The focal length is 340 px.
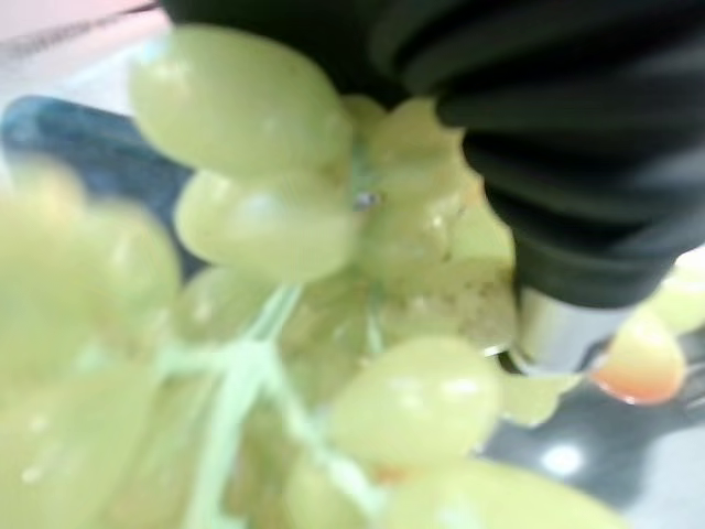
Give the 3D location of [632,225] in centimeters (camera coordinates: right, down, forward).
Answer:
(3.4, -0.8, 4.4)

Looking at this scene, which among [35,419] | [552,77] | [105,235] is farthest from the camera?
[105,235]

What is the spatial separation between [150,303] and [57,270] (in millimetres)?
25

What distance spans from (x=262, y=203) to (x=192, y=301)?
4.5cm

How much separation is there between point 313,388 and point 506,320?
4.7cm

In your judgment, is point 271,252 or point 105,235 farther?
point 105,235

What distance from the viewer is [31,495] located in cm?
6.7

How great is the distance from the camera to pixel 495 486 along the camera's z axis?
0.243 feet

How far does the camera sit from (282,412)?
8.2cm

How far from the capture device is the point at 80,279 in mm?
97

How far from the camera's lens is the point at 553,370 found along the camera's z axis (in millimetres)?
76

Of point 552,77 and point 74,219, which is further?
point 74,219

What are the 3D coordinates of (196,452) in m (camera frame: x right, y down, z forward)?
(-0.038, 0.039, 0.081)

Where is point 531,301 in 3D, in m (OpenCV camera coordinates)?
(0.032, 0.003, 0.065)

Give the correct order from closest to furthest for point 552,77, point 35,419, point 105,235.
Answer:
point 552,77 → point 35,419 → point 105,235

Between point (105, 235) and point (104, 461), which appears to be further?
point (105, 235)

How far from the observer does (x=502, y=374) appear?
0.300 ft

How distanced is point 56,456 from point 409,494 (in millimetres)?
73

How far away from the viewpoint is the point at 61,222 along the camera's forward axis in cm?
10.5

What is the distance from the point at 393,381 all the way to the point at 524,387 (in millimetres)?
53

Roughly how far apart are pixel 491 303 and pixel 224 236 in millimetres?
59

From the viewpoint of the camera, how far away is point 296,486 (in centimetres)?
7.4

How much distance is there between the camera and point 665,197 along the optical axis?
0.039 metres
